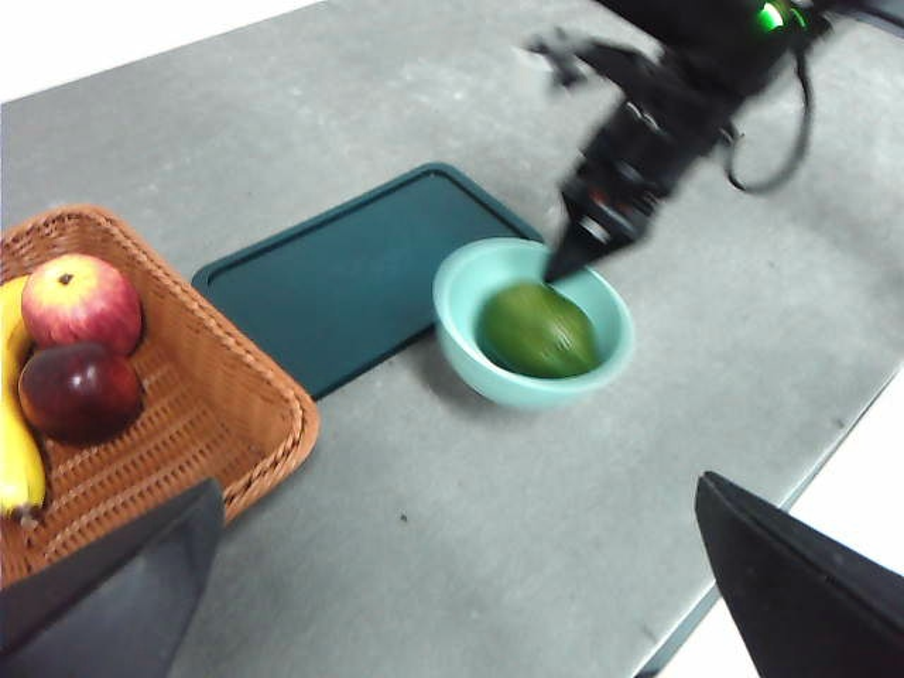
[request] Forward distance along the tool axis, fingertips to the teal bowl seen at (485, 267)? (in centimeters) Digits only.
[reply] 33.3
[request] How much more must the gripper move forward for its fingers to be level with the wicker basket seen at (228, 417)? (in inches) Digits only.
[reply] 11.0
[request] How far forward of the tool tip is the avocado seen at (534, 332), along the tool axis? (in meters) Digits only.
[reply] 0.293
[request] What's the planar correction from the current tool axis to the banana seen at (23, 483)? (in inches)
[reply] left: 9.9, down: 5.3
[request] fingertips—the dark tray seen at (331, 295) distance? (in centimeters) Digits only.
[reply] 41.0
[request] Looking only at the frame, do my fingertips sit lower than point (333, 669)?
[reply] no
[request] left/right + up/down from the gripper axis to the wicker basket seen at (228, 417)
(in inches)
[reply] left: 6.2, down: 5.0
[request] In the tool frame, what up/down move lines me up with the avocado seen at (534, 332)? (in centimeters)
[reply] down: 7.3
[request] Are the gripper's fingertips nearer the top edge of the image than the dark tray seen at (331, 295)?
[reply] no
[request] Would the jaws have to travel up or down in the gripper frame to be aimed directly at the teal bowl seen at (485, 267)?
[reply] down
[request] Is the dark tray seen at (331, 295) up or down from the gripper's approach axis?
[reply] down
